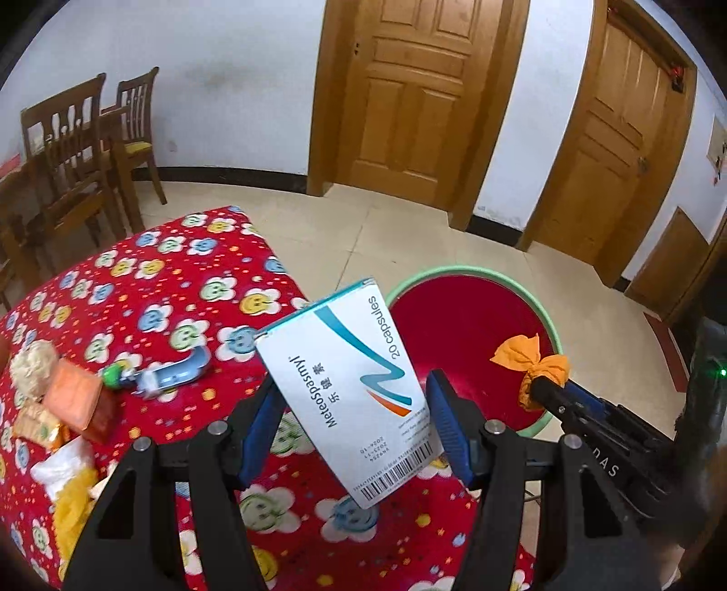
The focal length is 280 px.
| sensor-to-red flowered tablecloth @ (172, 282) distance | 251 mm |
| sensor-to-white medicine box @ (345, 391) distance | 96 mm |
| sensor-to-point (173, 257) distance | 278 mm |
